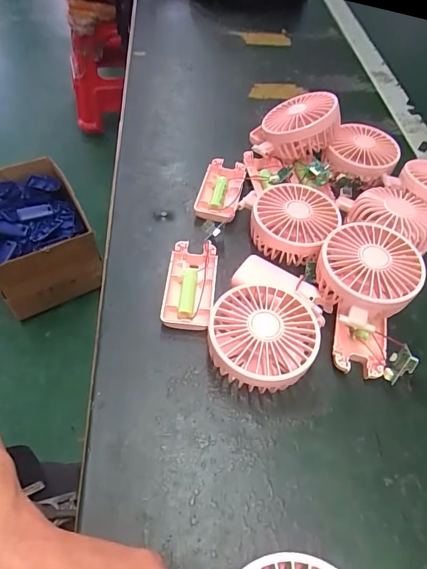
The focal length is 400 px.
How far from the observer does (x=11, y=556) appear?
0.192 meters

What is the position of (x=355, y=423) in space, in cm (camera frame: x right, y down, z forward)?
(11.3, 11.1, 32.0)

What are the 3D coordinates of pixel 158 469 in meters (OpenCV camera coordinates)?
(-0.040, 0.134, 0.291)

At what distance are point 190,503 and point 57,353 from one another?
1.102 metres

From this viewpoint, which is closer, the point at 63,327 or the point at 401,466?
the point at 401,466

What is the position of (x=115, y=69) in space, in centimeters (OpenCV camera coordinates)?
(-41.8, -91.8, 171.3)

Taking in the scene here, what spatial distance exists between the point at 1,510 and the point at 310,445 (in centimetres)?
20.9

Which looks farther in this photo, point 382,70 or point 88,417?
point 382,70

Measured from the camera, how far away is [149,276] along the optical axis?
38.8 cm

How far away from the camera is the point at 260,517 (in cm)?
27.7

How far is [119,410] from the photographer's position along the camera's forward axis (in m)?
0.319

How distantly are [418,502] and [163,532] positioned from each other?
0.182 metres

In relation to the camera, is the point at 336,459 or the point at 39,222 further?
the point at 39,222

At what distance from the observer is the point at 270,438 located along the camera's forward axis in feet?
1.015

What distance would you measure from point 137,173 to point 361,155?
0.272 meters

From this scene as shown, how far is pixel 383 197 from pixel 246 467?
11.96 inches

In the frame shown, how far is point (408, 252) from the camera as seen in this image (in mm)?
355

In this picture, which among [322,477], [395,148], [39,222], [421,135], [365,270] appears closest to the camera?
[322,477]

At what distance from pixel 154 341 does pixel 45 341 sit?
1052 mm

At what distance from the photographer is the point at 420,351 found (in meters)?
0.368

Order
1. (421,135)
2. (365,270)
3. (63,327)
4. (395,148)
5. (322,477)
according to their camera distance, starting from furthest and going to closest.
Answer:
(63,327)
(421,135)
(395,148)
(365,270)
(322,477)

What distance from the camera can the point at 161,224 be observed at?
0.430 meters

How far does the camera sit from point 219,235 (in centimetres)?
42.0
